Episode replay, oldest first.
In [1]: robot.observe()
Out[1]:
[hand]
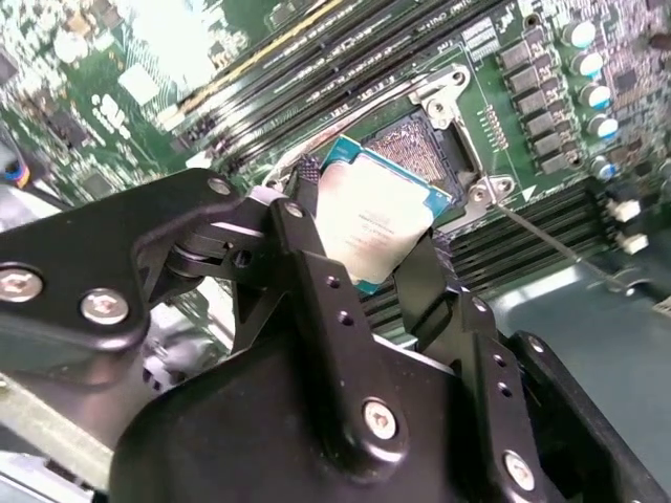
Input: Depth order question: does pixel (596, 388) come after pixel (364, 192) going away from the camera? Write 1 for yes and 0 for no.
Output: 1
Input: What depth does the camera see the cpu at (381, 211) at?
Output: 14.4 cm
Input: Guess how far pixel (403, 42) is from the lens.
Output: 16.1 cm
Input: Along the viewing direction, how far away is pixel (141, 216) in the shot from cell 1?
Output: 8.1 cm
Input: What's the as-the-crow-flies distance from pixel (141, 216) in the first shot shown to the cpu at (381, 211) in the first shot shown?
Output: 8.3 cm
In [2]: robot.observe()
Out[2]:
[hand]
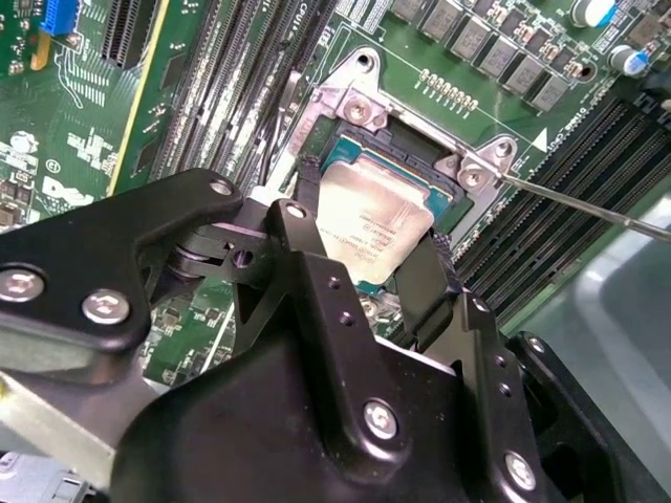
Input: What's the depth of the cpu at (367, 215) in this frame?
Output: 14.5 cm
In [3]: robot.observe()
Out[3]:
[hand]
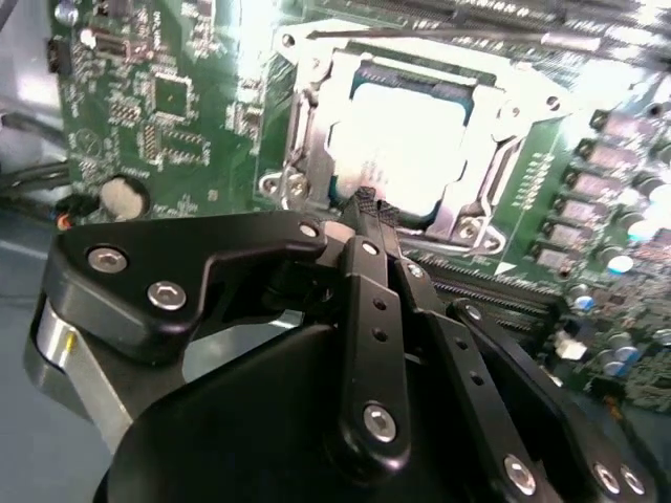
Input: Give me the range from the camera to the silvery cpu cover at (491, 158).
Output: 14.8 cm
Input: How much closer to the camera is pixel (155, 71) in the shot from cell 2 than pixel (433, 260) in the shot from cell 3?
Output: 7.0 cm
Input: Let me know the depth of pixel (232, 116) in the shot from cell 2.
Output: 13.8 cm
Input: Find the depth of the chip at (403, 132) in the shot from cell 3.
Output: 14.7 cm
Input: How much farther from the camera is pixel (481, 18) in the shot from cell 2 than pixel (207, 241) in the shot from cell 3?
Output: 3.2 cm
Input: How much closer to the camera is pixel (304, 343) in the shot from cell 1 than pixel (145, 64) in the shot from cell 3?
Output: 8.7 cm
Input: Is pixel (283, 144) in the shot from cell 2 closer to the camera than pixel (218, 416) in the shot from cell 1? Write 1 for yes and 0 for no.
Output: 0
